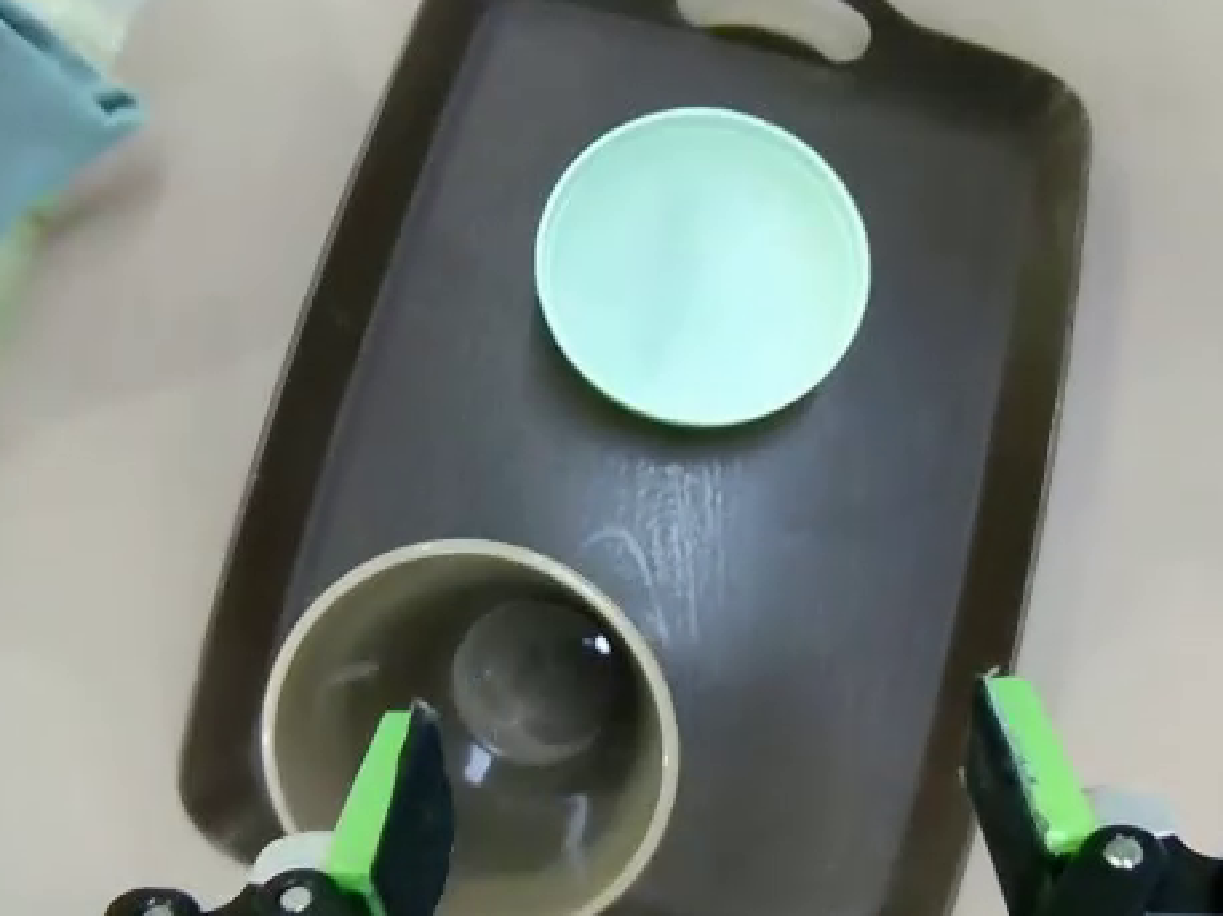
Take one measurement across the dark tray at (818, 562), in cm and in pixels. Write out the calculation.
Real span ≈ 28.3 cm
Edges: (282, 379), (1030, 561)
Span in the image = √((1030 − 282)² + (561 − 379)²) = 770 px
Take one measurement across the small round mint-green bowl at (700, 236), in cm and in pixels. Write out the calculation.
Real span ≈ 11.3 cm
Edges: (586, 150), (818, 383)
Span in the image = √((818 − 586)² + (383 − 150)²) = 329 px
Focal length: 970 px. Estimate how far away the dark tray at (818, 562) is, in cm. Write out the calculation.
Depth = focal length × real span / span in the image = 970 × 28.3 / 770 = 35.7 cm
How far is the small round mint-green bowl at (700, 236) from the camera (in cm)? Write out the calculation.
Depth = focal length × real span / span in the image = 970 × 11.3 / 329 = 33.3 cm
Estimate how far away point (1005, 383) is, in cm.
37.4
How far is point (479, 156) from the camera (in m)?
0.385
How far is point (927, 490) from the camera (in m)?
0.366
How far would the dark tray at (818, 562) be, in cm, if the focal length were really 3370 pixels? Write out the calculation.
Depth = focal length × real span / span in the image = 3370 × 28.3 / 770 = 123.9 cm
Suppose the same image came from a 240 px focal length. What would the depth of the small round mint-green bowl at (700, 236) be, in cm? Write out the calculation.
Depth = focal length × real span / span in the image = 240 × 11.3 / 329 = 8.2 cm
